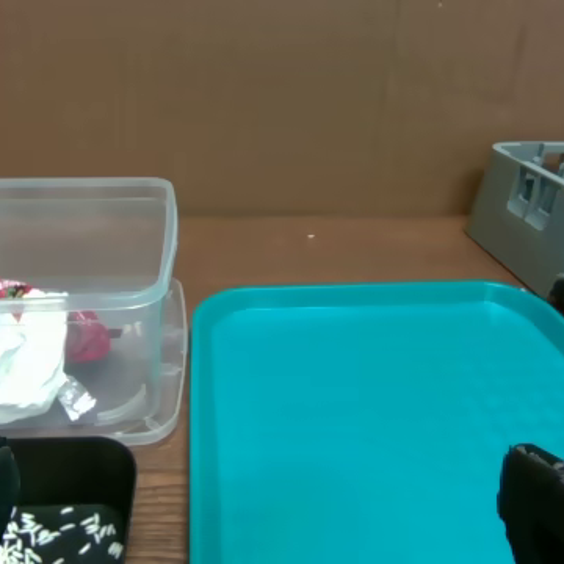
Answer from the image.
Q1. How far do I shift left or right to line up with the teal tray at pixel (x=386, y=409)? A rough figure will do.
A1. right 3 in

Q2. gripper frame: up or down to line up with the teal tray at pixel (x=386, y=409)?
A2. down

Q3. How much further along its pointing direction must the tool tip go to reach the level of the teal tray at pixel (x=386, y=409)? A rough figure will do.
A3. 8 in

